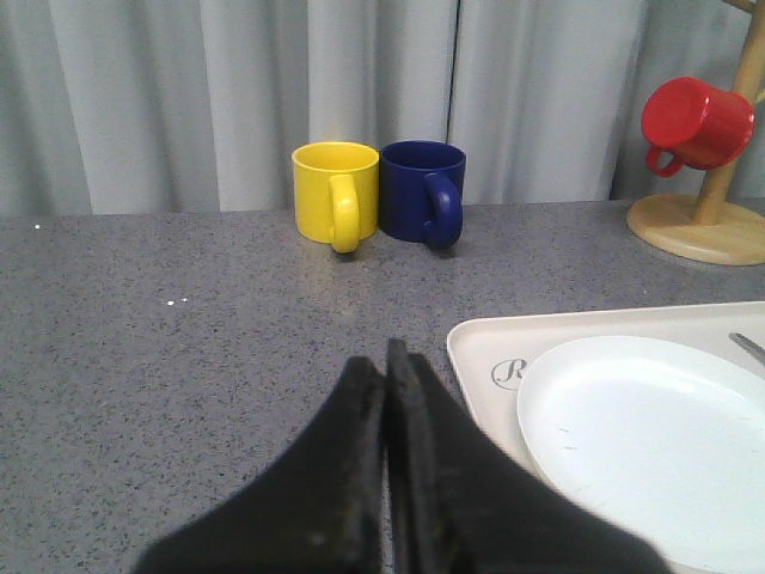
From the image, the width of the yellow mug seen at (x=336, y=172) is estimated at 8 centimeters.
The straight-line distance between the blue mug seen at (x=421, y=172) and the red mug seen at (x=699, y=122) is 24 centimeters.
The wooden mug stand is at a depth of 62 centimeters.
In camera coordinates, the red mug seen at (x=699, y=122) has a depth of 51 centimeters.
